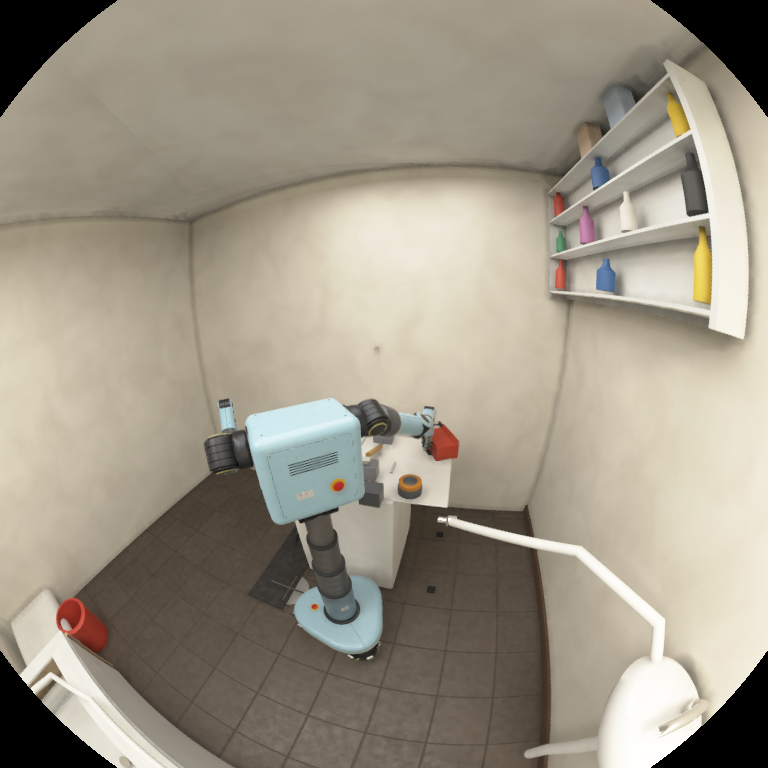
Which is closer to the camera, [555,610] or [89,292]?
[555,610]

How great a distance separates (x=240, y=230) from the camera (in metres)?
1.903

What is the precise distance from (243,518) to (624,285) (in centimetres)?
299.8

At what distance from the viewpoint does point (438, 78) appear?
23.02 inches

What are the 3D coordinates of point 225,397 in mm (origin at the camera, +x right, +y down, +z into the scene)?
(-1585, 135, 2511)

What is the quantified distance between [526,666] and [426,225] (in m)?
2.750

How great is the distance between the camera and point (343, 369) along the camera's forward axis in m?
2.079

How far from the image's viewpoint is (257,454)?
630 millimetres

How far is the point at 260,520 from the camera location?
206.3 centimetres

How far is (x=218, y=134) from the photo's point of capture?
0.799 meters

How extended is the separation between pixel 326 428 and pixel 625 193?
4.295ft

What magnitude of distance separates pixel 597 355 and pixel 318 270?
1.856m

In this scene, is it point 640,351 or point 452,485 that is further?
point 452,485

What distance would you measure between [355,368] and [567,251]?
1595 mm

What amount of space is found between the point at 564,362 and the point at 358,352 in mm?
1458

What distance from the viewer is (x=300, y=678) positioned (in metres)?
0.866

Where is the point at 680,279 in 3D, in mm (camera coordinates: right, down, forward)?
(902, -318, 467)

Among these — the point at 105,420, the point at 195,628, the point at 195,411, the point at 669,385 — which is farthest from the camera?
the point at 195,411

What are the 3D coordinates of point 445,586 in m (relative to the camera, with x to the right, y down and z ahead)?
(0.409, 1.346, 1.506)

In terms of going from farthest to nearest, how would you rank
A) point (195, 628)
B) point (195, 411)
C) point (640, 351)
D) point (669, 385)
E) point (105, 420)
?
point (195, 411) → point (105, 420) → point (195, 628) → point (640, 351) → point (669, 385)

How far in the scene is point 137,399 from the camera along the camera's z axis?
1.728 metres

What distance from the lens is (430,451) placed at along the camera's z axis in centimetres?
159.8

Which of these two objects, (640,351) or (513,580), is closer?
(640,351)
